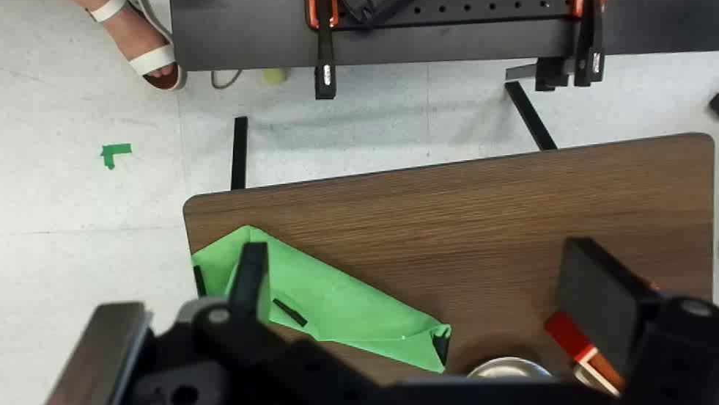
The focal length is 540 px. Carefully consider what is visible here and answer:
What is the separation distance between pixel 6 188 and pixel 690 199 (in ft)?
5.128

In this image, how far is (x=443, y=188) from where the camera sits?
0.664 m

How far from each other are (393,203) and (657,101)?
43.17 inches

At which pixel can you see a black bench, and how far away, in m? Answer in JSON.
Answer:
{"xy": [253, 24], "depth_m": 0.598}

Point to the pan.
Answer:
[510, 366]

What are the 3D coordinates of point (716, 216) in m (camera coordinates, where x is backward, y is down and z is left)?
(-1.494, 0.036, -0.947)

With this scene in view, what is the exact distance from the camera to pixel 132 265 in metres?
1.484

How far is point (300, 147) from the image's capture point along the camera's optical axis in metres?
1.436

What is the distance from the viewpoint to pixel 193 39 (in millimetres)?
598

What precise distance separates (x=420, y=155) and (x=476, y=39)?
0.845m

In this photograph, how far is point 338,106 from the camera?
1417 millimetres

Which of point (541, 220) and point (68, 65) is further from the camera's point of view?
point (68, 65)

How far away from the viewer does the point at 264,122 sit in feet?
4.657

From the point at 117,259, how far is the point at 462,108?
1.033m

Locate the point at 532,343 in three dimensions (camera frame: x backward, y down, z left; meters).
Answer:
(-0.707, 0.181, -0.222)

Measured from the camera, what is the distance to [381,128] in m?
1.431

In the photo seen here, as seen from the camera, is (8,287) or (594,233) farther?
(8,287)

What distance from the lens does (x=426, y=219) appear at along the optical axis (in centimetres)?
67.0

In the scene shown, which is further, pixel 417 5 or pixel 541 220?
pixel 541 220
